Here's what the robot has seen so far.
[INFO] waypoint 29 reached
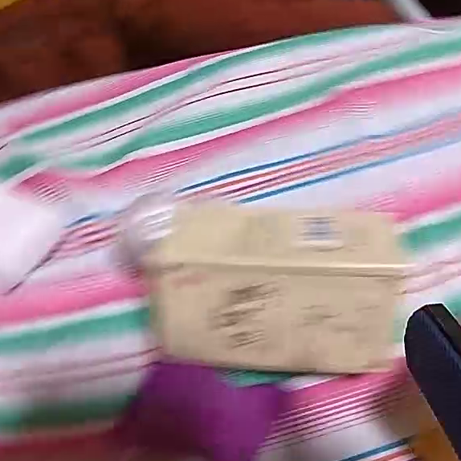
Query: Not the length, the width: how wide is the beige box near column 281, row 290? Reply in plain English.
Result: I'd estimate 6.5 cm.
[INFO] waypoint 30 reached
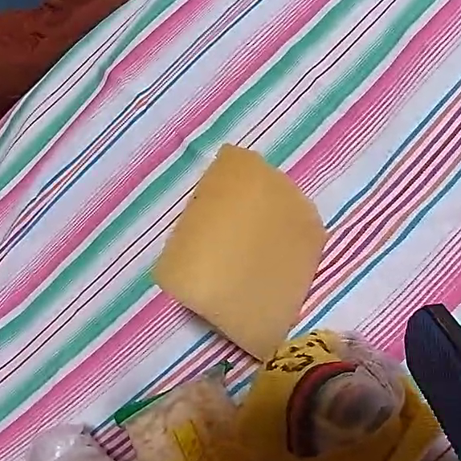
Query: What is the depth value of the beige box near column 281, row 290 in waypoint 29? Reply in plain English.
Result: Close to 17.8 cm.
